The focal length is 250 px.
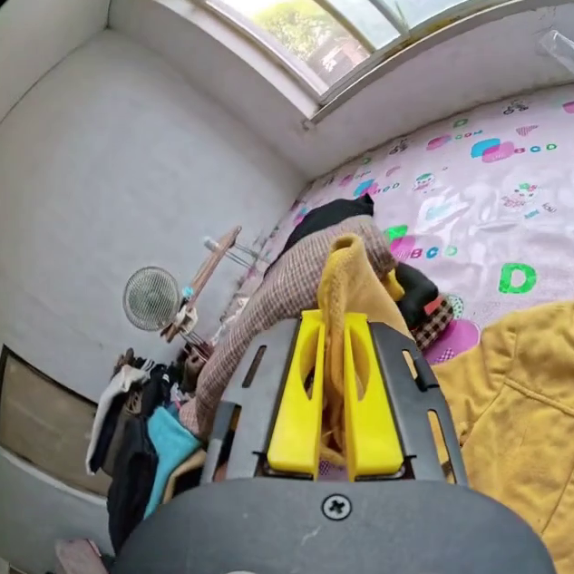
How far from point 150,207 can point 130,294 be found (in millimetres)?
1072

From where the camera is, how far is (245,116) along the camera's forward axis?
1912mm

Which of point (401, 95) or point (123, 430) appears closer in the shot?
point (123, 430)

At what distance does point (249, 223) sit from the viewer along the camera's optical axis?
6.706 ft

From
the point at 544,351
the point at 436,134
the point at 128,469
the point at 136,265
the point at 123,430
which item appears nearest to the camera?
the point at 544,351

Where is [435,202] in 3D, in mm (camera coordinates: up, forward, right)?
(315, 781, 519)

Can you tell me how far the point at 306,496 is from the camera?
0.04 m

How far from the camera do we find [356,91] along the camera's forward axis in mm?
1294

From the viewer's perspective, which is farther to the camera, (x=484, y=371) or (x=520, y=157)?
(x=520, y=157)

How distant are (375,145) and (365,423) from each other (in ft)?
6.40

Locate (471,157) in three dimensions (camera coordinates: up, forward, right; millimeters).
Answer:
(539, 763, 701)

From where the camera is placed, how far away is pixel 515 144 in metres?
0.60

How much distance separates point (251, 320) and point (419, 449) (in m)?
0.40

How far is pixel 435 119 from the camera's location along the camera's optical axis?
116.9cm

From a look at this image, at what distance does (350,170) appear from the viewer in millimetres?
1710

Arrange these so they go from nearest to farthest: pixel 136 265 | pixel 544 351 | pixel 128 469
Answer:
pixel 544 351 < pixel 128 469 < pixel 136 265

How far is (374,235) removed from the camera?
39.1cm

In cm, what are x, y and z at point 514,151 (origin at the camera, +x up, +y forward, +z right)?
(50.9, 58.8, 77.1)

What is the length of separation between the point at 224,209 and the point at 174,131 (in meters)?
0.77

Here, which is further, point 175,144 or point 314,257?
point 175,144

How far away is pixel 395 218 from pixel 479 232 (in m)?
0.38

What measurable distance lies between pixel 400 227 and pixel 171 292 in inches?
35.32

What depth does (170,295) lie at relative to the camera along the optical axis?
3.098 feet
